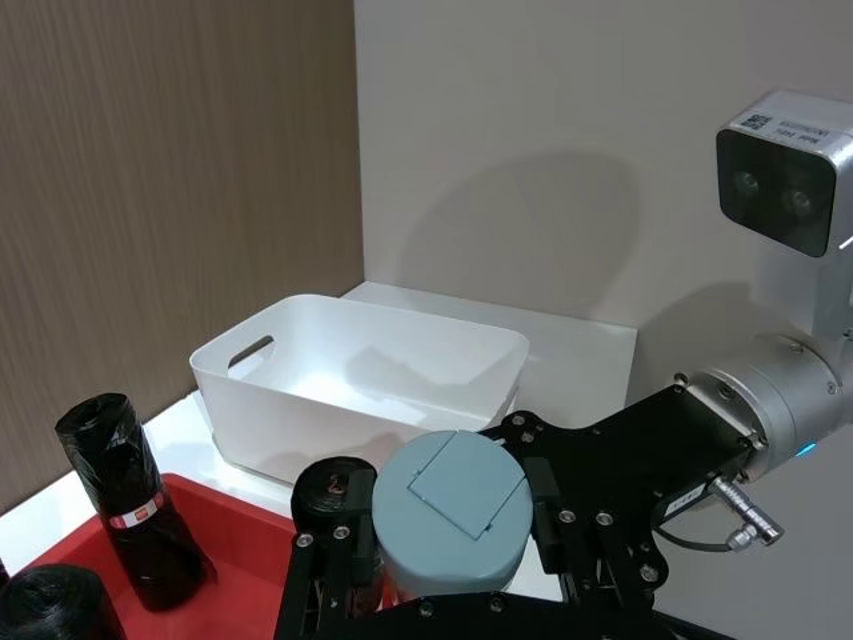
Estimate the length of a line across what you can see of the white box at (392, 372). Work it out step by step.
Physical size ~ 32.5 cm
Edge pixels: (205, 404), (528, 350)
Apparent size = sqrt((528 - 205)**2 + (404 - 350)**2) = 327 px
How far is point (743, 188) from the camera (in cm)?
17.9
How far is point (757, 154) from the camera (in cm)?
16.4
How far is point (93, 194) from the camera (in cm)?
48.7
